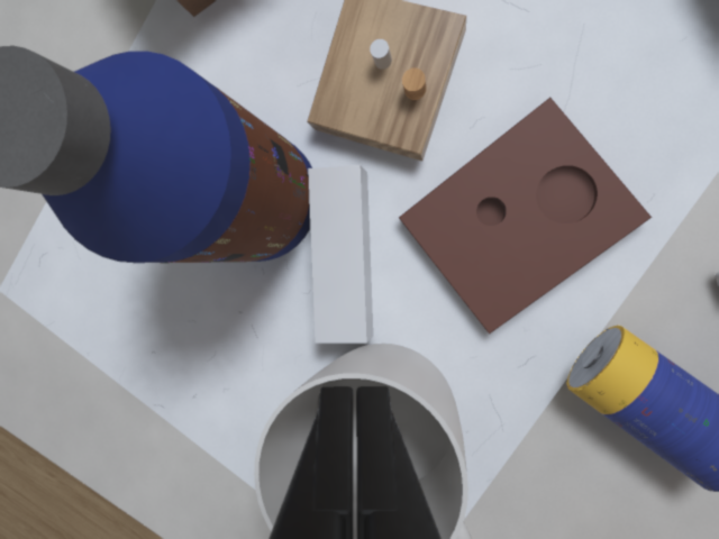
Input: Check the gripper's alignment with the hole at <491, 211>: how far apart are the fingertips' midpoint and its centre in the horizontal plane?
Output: 7.3 cm
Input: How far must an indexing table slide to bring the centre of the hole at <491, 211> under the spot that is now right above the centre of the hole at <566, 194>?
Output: 3.1 cm
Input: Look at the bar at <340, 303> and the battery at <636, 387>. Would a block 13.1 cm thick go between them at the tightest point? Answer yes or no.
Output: No
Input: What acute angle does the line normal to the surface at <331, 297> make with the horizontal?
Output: 90°
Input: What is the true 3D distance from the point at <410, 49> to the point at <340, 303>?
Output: 11.4 cm
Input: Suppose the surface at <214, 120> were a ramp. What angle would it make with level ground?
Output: 56°
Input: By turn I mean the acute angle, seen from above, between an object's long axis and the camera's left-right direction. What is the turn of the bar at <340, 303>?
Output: 88°
